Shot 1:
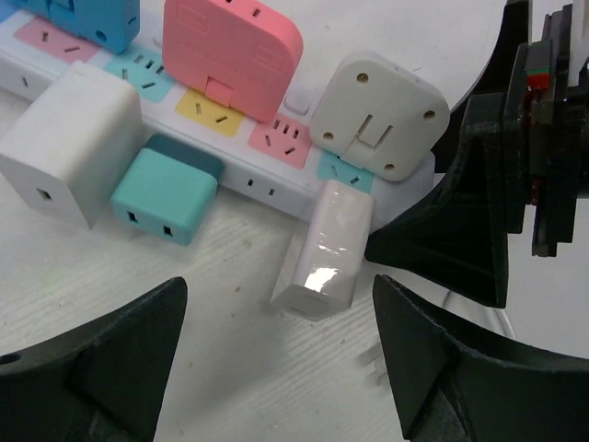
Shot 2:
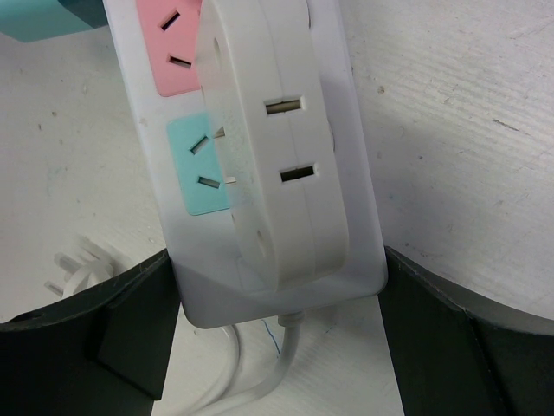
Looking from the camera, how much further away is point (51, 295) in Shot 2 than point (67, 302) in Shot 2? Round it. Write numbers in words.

Fifteen centimetres.

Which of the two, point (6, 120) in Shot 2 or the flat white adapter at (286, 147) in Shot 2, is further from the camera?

Point (6, 120) in Shot 2.

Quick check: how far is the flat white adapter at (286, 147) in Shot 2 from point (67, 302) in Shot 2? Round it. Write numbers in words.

Seven centimetres.

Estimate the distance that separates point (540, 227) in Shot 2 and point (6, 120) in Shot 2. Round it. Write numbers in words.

Twenty-nine centimetres.

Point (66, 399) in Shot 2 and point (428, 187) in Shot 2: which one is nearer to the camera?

Point (66, 399) in Shot 2.

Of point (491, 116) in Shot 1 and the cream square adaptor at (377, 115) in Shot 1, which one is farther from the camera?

The cream square adaptor at (377, 115) in Shot 1.

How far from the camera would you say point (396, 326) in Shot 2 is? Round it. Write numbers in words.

Twelve centimetres.

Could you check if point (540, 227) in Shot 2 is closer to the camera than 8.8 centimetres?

No.

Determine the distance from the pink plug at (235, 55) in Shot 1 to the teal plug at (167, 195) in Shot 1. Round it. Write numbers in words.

Seven centimetres.

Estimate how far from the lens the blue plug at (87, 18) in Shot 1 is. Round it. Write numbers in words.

Eighteen centimetres.

